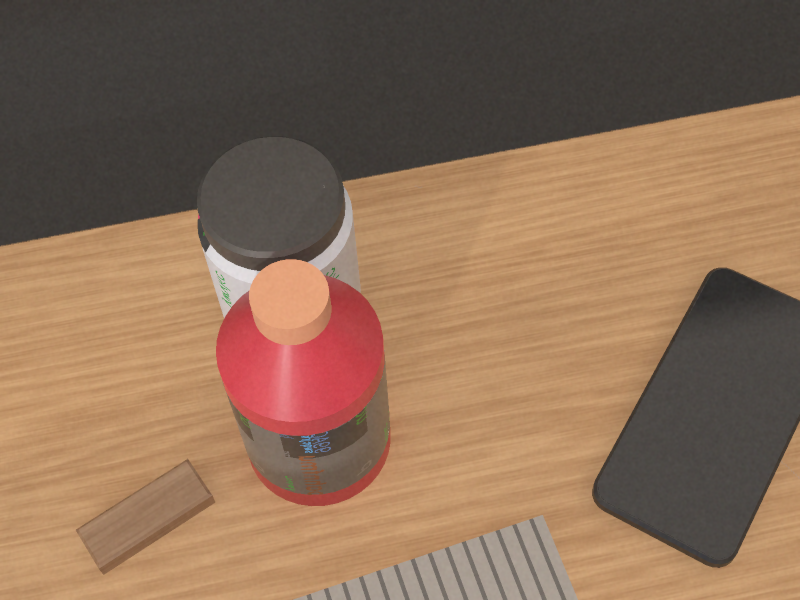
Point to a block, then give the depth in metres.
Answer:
(145,516), 0.556 metres

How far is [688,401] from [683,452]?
0.026 metres

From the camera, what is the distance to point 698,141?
2.177 feet

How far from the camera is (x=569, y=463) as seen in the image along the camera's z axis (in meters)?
0.576

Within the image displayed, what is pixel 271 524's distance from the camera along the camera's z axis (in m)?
0.565

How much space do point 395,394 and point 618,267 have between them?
131mm

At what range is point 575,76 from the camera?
799 mm

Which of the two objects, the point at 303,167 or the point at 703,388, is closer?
the point at 303,167

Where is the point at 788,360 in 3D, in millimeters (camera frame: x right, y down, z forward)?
(184, 29, 590)

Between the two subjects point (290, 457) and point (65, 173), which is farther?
point (65, 173)

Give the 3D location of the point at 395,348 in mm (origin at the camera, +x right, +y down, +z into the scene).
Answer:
(-2, 24, 607)

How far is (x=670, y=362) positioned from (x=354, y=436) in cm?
16.7

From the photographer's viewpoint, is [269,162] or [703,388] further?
[703,388]

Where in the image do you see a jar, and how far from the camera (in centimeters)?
(274, 214), 53.4 centimeters

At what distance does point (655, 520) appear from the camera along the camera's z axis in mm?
553

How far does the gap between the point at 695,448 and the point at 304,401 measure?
0.194m

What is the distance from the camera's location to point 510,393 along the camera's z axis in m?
0.594

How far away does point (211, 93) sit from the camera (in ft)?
2.425

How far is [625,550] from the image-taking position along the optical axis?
555 mm
